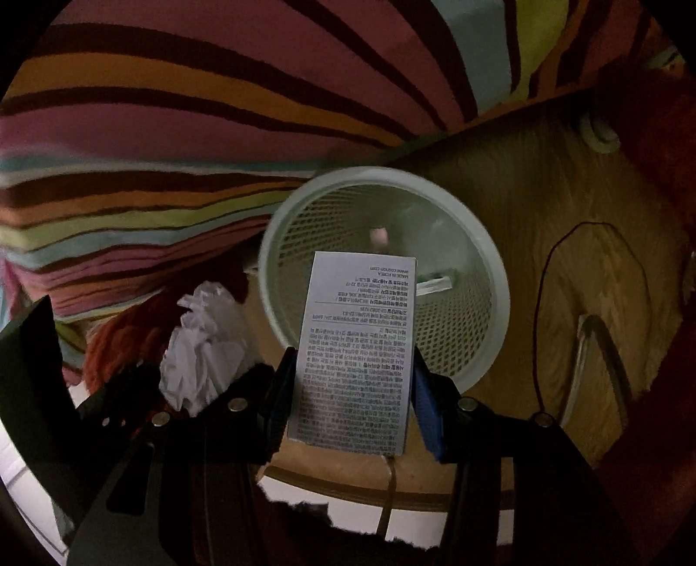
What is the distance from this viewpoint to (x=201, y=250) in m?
0.315

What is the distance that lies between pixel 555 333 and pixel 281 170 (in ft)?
1.667

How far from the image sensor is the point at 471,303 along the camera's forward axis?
0.304 m

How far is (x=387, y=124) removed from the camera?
177mm

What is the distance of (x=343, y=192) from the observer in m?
0.270

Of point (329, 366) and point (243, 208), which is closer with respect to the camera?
point (329, 366)

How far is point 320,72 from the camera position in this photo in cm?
9.4

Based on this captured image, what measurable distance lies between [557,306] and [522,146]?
10.93 inches

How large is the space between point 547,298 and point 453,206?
1.107ft

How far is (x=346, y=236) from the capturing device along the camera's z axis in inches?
15.38

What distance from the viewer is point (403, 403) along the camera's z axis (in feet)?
0.299

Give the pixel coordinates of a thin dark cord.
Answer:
(536,319)

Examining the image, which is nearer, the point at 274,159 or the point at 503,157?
the point at 274,159

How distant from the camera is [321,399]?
9.4cm

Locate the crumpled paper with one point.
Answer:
(200, 348)

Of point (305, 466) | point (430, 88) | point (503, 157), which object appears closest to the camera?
point (430, 88)

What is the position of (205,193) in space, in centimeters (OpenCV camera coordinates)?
(-10.9, -6.9, 16.8)

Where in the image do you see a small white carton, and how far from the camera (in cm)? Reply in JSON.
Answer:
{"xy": [355, 348], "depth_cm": 10.1}

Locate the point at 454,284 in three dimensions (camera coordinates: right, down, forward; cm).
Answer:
(16.3, -0.2, 40.8)

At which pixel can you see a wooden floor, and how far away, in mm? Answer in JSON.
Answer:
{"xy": [566, 209], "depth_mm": 311}

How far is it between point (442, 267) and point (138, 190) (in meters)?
0.422
